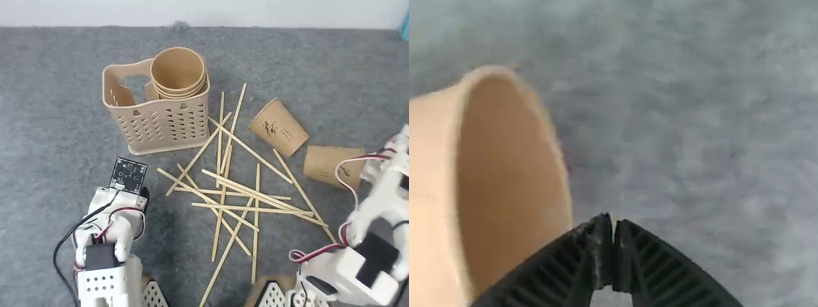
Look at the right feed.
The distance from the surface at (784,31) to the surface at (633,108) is 5.7 cm.
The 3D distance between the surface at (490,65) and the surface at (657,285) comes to 9.7 cm.
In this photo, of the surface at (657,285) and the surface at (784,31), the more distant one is the surface at (784,31).
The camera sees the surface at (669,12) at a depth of 15.2 cm.
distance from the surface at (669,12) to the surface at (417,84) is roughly 8.9 cm
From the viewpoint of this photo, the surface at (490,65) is 15.9 cm away.
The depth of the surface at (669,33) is 15.3 cm.
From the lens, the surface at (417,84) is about 16.1 cm away.
